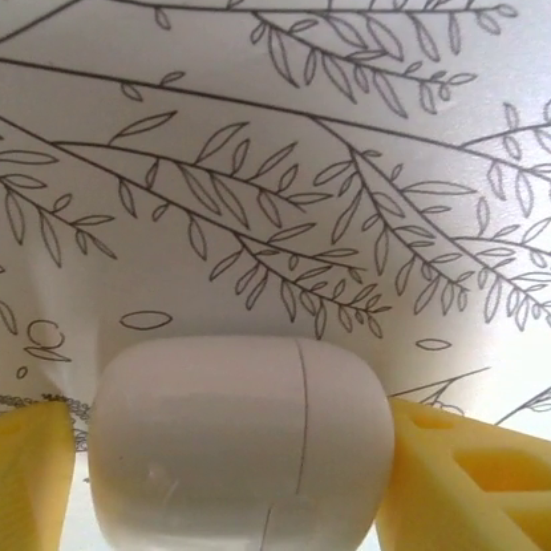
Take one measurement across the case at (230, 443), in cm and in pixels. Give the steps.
True size ≈ 4.5 cm
Edges: (89, 443), (393, 443)
Size in pixels = 393 - 89 = 304 px
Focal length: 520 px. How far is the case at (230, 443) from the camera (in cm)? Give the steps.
Depth = focal length · true size / size in pixels = 520 · 4.5 / 304 = 7.7 cm
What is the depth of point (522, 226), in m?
0.075
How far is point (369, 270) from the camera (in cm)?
7.8
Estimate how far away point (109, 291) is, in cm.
8.0
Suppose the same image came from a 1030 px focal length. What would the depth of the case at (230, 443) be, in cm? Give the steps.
Depth = focal length · true size / size in pixels = 1030 · 4.5 / 304 = 15.2 cm
